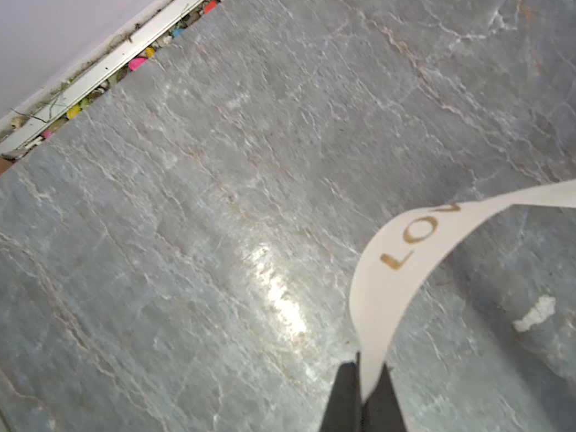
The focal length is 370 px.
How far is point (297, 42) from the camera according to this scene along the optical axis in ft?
0.482

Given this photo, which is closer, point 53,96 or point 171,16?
point 171,16

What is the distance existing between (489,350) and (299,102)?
118mm

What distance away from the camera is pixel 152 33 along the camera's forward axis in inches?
8.25

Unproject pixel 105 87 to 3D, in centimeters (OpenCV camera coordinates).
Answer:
(-10.0, -6.9, 22.5)

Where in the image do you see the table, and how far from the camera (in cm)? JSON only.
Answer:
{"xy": [161, 190], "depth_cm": 17.3}

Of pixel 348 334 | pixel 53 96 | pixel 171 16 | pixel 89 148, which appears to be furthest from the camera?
pixel 53 96

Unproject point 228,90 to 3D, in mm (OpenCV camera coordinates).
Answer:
(-24, -50, 158)

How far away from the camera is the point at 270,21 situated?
14.9cm

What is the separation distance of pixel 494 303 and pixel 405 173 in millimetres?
58

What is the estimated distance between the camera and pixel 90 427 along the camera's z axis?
197mm

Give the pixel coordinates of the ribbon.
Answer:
[414, 259]

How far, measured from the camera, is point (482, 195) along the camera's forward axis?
0.433 ft

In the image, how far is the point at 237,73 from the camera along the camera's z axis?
0.156 metres

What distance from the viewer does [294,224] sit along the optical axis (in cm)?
15.6

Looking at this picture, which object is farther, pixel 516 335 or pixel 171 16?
pixel 171 16

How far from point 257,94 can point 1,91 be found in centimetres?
15.3

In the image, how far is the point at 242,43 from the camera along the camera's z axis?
0.505ft

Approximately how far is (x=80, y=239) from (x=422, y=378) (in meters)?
0.158
